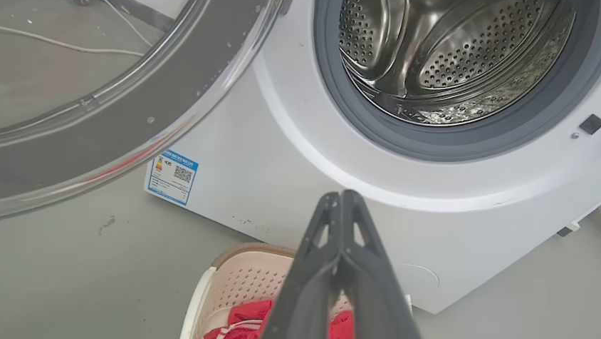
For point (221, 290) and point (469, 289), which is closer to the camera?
point (221, 290)

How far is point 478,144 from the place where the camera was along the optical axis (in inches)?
17.95

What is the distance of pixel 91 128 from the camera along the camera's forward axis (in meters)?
0.293

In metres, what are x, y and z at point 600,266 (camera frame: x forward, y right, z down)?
(1.129, 1.109, 0.360)

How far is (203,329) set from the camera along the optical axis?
506mm

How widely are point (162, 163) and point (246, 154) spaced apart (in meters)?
0.147

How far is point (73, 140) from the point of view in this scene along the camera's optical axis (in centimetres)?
28.6

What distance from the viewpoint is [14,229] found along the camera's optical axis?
0.557m

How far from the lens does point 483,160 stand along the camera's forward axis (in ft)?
1.529

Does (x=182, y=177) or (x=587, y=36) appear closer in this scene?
(x=587, y=36)

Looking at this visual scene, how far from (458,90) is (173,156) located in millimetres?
591

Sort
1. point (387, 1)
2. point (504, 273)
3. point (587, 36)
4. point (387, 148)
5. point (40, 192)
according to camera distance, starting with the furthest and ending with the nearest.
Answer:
1. point (504, 273)
2. point (387, 1)
3. point (387, 148)
4. point (587, 36)
5. point (40, 192)

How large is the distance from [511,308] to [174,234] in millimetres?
809

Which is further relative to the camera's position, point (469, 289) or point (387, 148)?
point (469, 289)

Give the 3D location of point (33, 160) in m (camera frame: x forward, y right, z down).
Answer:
(0.267, -0.187, -0.006)

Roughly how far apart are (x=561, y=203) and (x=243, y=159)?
1.542 feet

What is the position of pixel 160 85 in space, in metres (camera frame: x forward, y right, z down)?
(0.302, -0.112, -0.068)

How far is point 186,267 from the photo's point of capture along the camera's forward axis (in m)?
0.599

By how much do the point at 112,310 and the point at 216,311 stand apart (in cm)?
14.2

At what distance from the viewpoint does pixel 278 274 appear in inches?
20.77

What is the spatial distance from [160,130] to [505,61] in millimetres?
737

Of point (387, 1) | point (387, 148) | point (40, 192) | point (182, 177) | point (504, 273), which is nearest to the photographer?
point (40, 192)

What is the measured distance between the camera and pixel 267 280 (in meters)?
0.534
